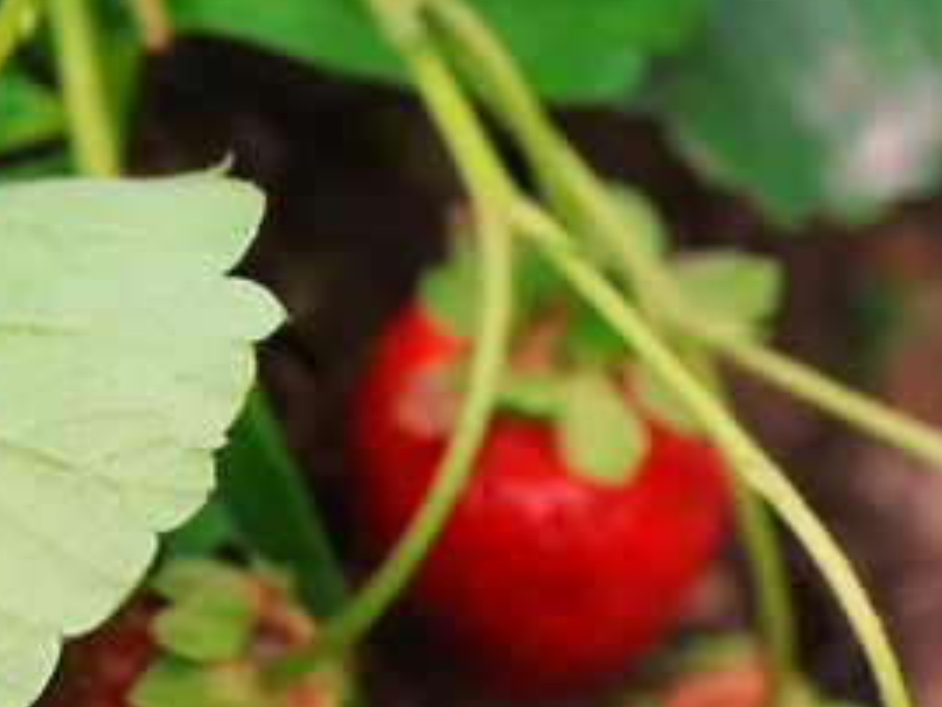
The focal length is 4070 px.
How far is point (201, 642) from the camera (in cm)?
29.1
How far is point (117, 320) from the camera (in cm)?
26.6
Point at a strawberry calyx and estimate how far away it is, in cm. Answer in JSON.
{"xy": [586, 344], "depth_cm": 31.4}
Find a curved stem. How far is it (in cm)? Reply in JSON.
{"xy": [772, 491], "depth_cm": 26.8}
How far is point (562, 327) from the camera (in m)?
0.316
